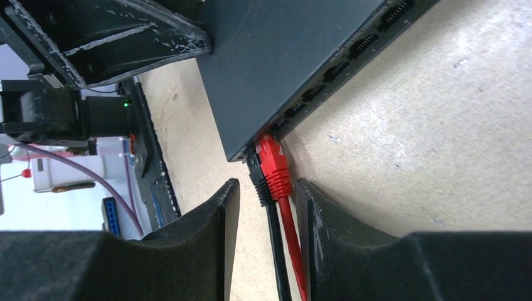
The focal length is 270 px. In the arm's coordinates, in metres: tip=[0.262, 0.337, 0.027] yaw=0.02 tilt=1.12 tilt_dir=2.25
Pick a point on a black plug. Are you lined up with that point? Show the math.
Black plug: at (255, 170)
Where the gripper would land, going straight down: (272, 201)
Error right in the picture ≈ -0.012 m
Error up in the picture ≈ 0.016 m
Picture right, in the arm's axes = (cos(yaw), sin(yaw)) = (cos(0.02), sin(0.02)) = (1.000, 0.020)
Picture up, in the arm's axes = (-sin(yaw), cos(yaw)) = (-0.020, 1.000)
Move = error right · picture right + error up · picture up = -0.012 · (1.000, 0.020) + 0.016 · (-0.020, 1.000) = (-0.012, 0.016) m
Target = tip + move = (0.262, 0.337) + (-0.012, 0.016) = (0.250, 0.353) m
Length of the move = √((-0.012)² + 0.016²) = 0.02000 m
Lined up (within 0.02 m)? 0.02000 ≥ 0.02, so no
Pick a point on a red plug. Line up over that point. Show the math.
Red plug: at (274, 165)
Where the gripper would land, going straight down: (272, 201)
Error right in the picture ≈ 0.004 m
Error up in the picture ≈ 0.020 m
Picture right, in the arm's axes = (cos(yaw), sin(yaw)) = (cos(0.02), sin(0.02)) = (1.000, 0.020)
Picture up, in the arm's axes = (-sin(yaw), cos(yaw)) = (-0.020, 1.000)
Move = error right · picture right + error up · picture up = 0.004 · (1.000, 0.020) + 0.020 · (-0.020, 1.000) = (0.004, 0.020) m
Target = tip + move = (0.262, 0.337) + (0.004, 0.020) = (0.266, 0.357) m
Length of the move = √(0.004² + 0.020²) = 0.02040 m
Lined up before the move (within 0.02 m)? 0.02040 ≥ 0.02, so no
